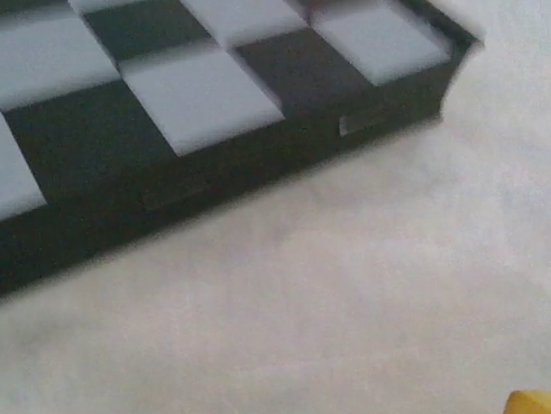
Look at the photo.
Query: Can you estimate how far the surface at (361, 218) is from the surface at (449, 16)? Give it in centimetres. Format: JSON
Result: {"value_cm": 9.5}
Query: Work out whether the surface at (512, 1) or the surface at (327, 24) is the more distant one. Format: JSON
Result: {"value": "surface at (512, 1)"}
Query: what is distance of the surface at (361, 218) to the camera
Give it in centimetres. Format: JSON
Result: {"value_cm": 19.9}
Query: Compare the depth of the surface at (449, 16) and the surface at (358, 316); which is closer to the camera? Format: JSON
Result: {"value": "surface at (358, 316)"}
